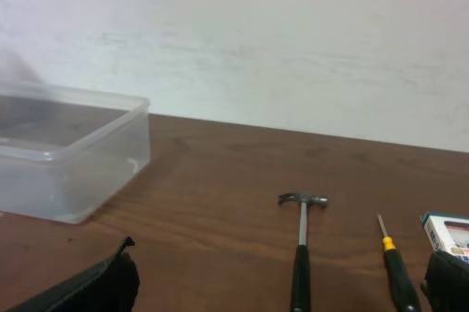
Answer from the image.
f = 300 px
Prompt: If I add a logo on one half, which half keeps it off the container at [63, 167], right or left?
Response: right

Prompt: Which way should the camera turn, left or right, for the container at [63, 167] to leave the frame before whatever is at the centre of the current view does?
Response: right

